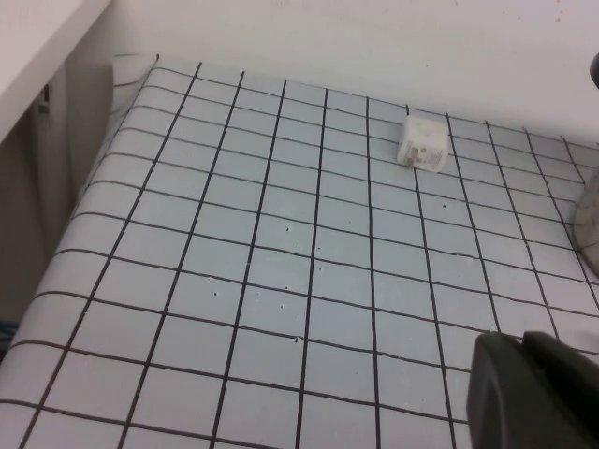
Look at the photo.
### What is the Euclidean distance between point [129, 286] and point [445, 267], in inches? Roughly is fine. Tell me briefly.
Straight-line distance, point [129, 286] to point [445, 267]: 10 inches.

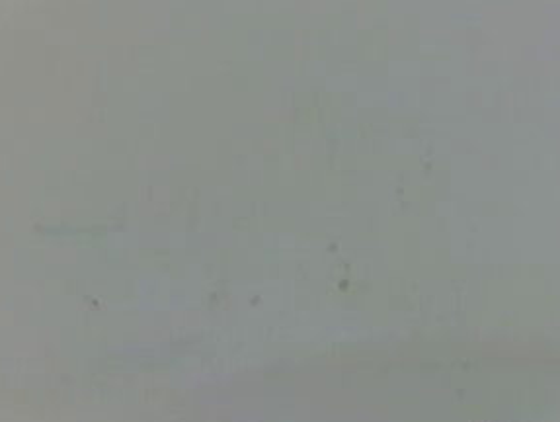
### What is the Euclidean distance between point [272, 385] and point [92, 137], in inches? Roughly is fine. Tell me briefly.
Straight-line distance, point [272, 385] to point [92, 137]: 6 inches.

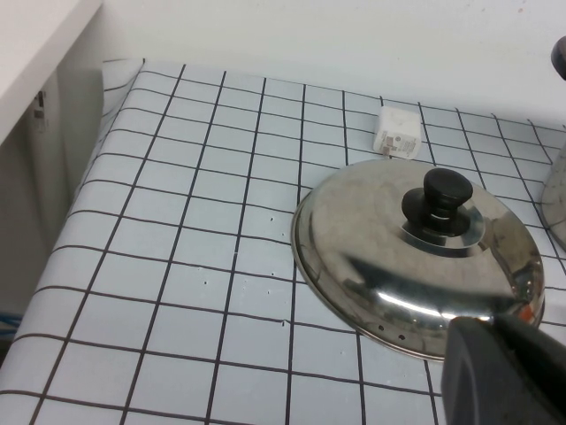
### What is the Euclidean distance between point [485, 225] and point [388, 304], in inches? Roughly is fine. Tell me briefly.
Straight-line distance, point [485, 225] to point [388, 304]: 5 inches.

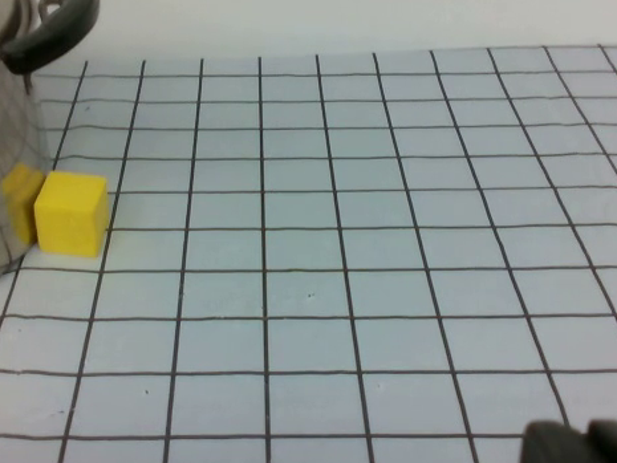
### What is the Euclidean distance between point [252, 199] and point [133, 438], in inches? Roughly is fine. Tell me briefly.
Straight-line distance, point [252, 199] to point [133, 438]: 8 inches.

